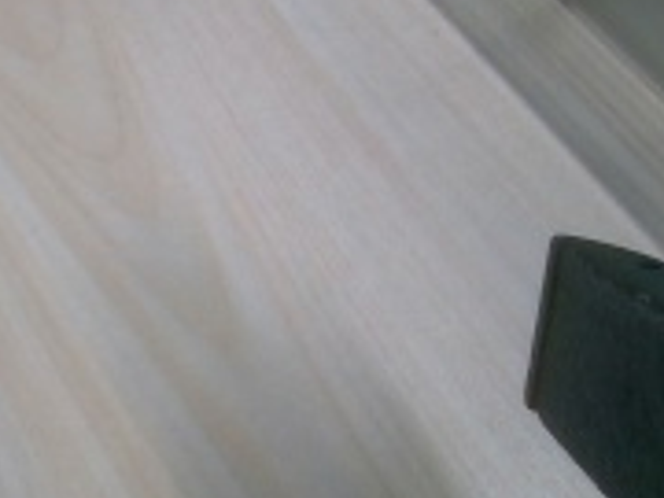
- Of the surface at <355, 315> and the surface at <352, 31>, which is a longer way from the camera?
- the surface at <352, 31>
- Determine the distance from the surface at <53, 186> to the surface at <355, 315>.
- 6.5 centimetres
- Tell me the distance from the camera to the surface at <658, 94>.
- 17.2 centimetres
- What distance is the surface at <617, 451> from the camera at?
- 9.0 centimetres
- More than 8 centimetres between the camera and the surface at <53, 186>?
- yes
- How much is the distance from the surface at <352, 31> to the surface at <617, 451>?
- 11.0 centimetres
